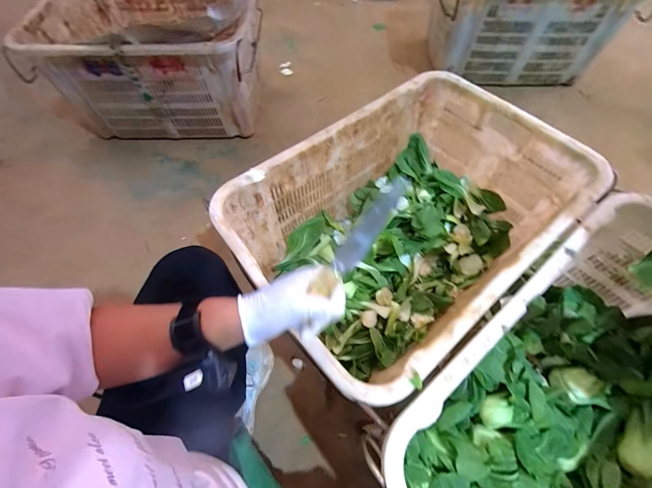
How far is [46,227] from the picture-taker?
3.134 feet

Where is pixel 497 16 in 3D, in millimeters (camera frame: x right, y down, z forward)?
(587, -782, 1042)

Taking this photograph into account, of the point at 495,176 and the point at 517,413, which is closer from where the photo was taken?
the point at 517,413

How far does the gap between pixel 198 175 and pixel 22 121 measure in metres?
0.73

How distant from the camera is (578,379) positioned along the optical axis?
2.172 ft

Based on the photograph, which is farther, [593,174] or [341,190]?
[341,190]

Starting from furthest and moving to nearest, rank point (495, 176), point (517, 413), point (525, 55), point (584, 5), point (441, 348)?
point (525, 55) → point (584, 5) → point (495, 176) → point (517, 413) → point (441, 348)

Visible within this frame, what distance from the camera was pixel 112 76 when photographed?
0.88 metres

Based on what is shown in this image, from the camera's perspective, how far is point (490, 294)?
46.1cm

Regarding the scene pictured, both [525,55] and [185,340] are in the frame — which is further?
[525,55]

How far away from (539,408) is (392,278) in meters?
0.40

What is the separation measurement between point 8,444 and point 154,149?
1123 millimetres

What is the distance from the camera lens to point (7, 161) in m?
1.05

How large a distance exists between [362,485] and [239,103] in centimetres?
109.6

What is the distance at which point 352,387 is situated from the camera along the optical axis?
39.8 cm

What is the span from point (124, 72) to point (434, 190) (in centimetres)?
94.0

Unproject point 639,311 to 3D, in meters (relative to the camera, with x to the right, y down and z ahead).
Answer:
(0.659, 0.143, 0.637)

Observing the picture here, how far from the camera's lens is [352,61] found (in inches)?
58.63

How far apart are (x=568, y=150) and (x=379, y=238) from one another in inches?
17.45

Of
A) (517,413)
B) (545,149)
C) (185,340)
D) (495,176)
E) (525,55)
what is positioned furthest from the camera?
(525,55)

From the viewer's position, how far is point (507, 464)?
56.4 cm

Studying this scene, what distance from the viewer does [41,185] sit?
101.8cm

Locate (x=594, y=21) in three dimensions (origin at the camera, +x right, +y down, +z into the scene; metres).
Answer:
(0.910, -0.756, 1.029)
